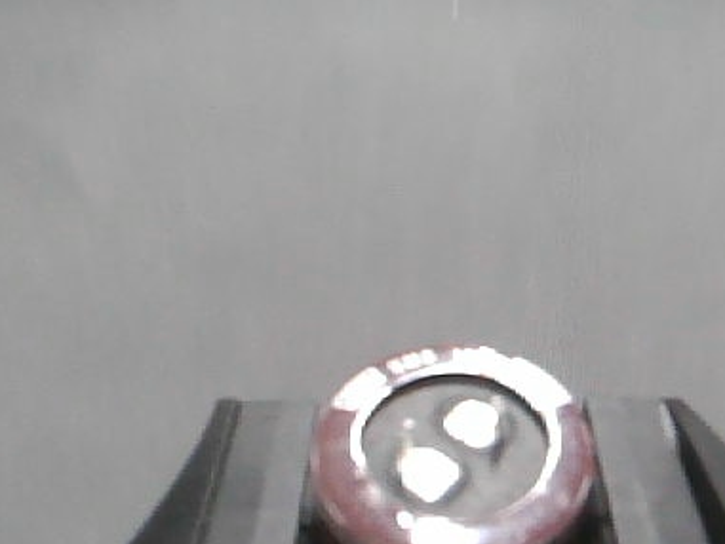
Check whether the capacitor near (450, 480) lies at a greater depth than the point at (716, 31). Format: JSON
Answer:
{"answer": false}
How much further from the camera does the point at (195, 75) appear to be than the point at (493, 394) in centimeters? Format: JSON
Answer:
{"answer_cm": 55.5}
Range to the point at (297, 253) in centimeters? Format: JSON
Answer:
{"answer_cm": 52.1}
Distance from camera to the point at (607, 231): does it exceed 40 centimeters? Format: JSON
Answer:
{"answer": true}
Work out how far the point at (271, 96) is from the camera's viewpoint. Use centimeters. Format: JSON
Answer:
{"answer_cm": 63.7}
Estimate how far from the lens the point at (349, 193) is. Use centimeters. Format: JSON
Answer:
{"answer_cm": 56.0}
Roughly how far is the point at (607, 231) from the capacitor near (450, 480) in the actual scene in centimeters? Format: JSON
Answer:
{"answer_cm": 45.5}
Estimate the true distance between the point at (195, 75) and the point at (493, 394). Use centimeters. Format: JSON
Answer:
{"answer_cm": 59.0}
